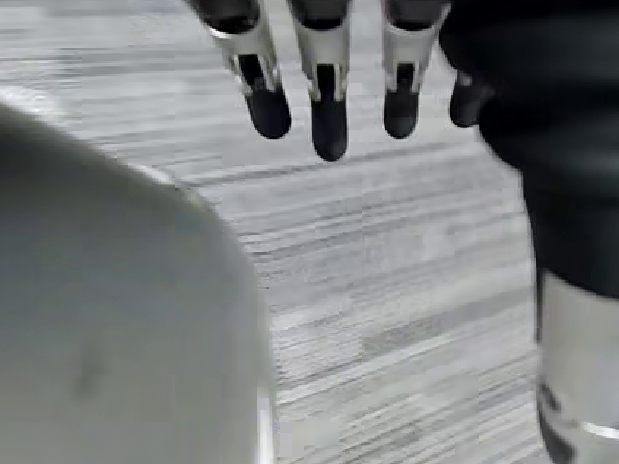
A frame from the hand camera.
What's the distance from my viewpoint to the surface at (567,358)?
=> 2.4 in
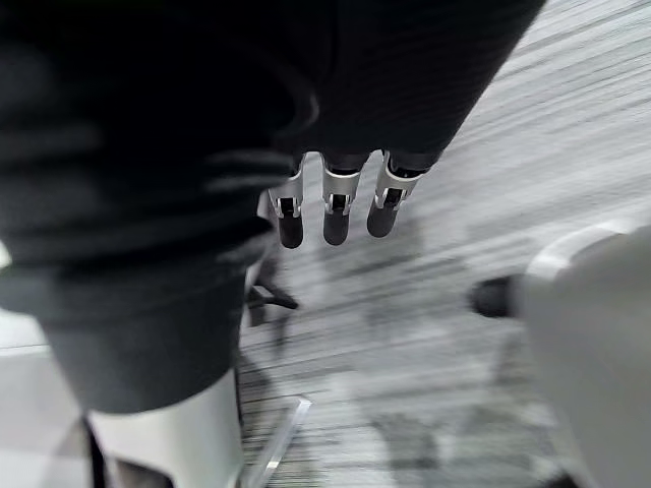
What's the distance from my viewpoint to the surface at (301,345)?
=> 25.7 in
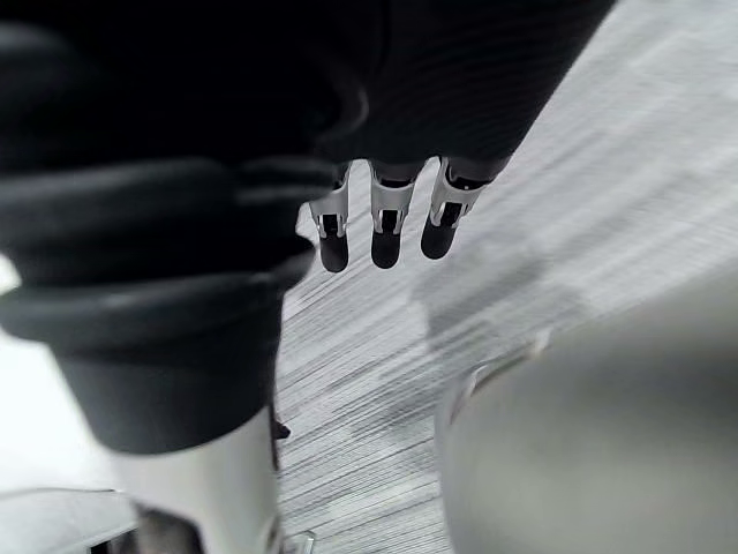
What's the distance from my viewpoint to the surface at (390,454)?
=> 23.9 in
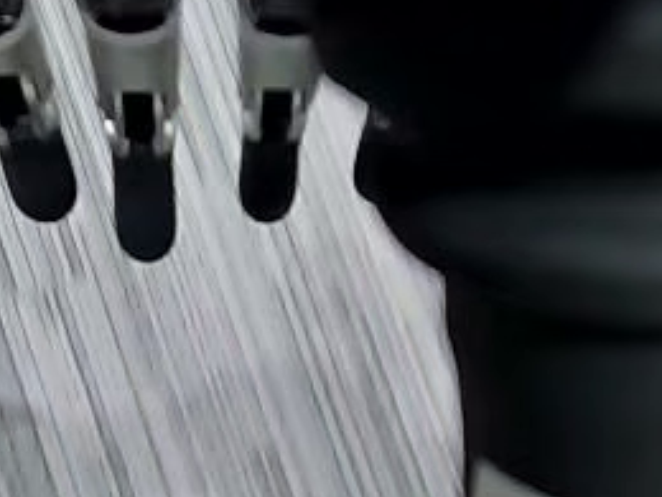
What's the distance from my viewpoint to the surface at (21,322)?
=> 22.2 in
